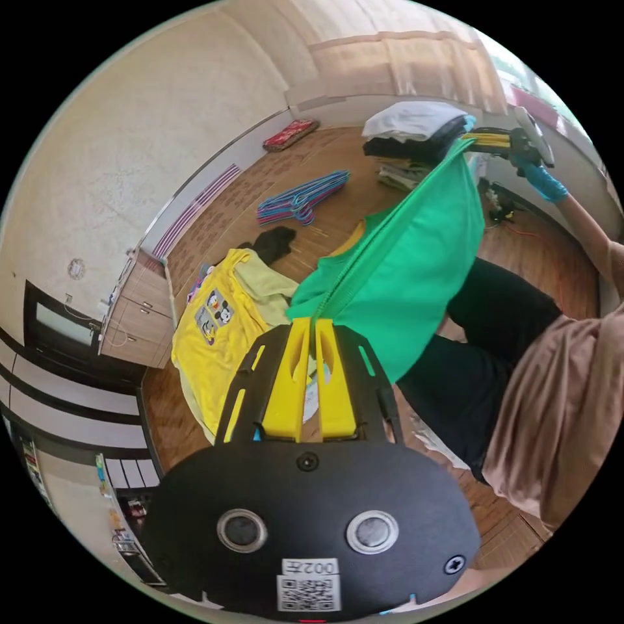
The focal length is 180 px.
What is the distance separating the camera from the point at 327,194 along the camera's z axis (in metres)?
0.766

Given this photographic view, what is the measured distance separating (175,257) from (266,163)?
4.229 feet

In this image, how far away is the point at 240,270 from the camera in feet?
2.147

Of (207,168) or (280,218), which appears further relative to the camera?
(207,168)

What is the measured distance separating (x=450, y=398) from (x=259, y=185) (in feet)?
5.524

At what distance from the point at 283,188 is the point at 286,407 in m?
1.302

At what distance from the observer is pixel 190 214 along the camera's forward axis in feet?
4.993

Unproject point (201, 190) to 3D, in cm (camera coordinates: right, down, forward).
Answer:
(-121.4, -135.0, 144.5)

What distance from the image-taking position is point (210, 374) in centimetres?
59.1

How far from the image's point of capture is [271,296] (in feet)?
1.970

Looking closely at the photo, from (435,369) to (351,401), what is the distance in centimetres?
37.1

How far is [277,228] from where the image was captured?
28.02 inches

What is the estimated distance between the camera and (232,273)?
66.5 centimetres

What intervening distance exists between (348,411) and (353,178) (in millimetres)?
1051

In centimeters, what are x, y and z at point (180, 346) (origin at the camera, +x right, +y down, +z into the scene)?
(-59.9, 12.9, 68.0)

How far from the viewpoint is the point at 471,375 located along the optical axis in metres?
0.280

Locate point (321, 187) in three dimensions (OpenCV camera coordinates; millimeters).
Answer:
(28, -567, 687)

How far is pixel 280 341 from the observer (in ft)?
0.326

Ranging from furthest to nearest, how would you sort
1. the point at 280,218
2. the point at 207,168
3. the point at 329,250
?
1. the point at 207,168
2. the point at 280,218
3. the point at 329,250

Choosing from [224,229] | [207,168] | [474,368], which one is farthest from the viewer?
[207,168]

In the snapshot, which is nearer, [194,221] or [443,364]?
[443,364]

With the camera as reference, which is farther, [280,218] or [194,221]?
[194,221]

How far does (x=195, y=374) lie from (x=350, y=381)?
2.397ft
